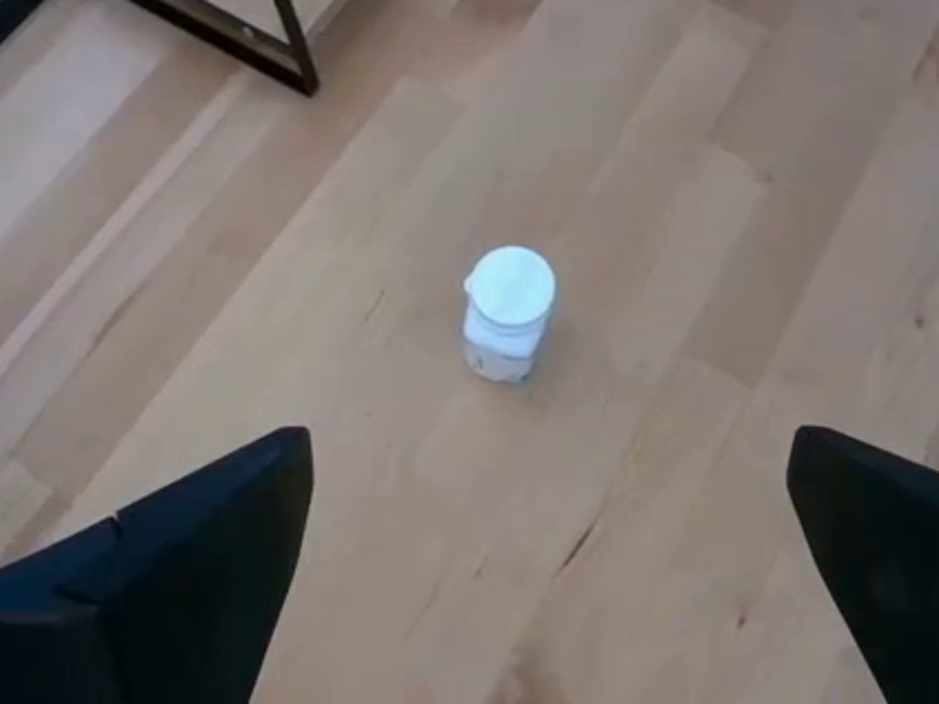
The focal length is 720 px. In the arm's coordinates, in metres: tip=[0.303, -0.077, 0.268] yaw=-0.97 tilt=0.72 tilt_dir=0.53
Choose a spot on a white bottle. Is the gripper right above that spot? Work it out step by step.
White bottle: at (509, 316)
Where the gripper would land: (472, 573)
Gap right in the picture ~ 0.013 m
Gap up in the picture ~ 0.105 m
Picture right, in the arm's axes = (cos(yaw), sin(yaw)) = (cos(-0.97), sin(-0.97)) = (0.565, -0.825)
Picture up, in the arm's axes = (-sin(yaw), cos(yaw)) = (0.825, 0.565)
Move = gap right * picture right + gap up * picture up = 0.013 * (0.565, -0.825) + 0.105 * (0.825, 0.565) = (0.094, 0.049) m
Target = tip + move = (0.303, -0.077) + (0.094, 0.049) = (0.397, -0.028) m
Distance to move = sqrt(0.094**2 + 0.049**2) = 0.106 m
Lined up (within 0.02 m)? 0.106 >= 0.02, so no
